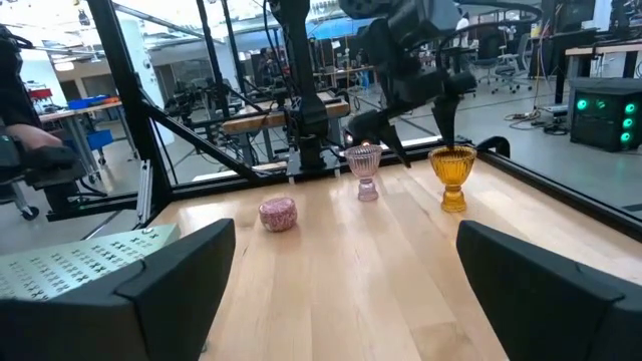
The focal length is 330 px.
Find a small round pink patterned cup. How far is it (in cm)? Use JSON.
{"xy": [277, 211], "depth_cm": 52.6}
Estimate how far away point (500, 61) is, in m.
4.935
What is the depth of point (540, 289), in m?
0.072
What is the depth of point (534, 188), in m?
0.539
